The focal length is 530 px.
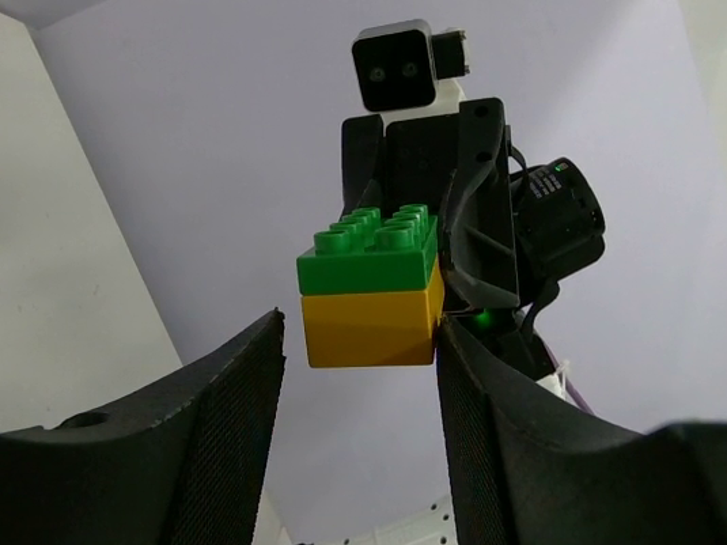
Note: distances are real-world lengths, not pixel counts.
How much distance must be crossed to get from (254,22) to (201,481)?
30.50 inches

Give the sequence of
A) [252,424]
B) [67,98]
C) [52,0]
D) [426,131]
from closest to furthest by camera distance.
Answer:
1. [252,424]
2. [426,131]
3. [52,0]
4. [67,98]

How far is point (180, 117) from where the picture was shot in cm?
76.7

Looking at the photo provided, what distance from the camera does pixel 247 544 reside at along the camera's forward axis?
0.375 feet

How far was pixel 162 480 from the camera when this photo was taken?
0.227 ft

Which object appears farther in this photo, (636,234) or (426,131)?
(636,234)

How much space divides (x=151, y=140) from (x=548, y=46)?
0.590m

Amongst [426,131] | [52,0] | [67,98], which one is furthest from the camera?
[67,98]

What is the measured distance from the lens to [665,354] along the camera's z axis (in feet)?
2.740

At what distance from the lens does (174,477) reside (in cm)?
7.3

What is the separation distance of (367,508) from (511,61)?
2.419ft

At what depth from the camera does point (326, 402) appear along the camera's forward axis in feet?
2.784

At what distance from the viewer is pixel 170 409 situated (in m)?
0.081

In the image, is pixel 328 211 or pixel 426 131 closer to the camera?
pixel 426 131

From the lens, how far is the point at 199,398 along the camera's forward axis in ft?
0.283

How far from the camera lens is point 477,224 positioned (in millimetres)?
242

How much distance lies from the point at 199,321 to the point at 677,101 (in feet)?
2.593

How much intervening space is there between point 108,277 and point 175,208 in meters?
0.157

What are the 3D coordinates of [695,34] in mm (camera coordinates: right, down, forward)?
(513, -368, 790)

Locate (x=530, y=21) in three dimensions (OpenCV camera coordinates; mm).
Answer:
(239, -360, 741)

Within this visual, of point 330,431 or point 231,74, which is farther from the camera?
point 330,431

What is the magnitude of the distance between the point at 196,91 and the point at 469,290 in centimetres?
68.4

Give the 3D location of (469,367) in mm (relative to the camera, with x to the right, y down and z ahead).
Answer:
(20, 18, 101)
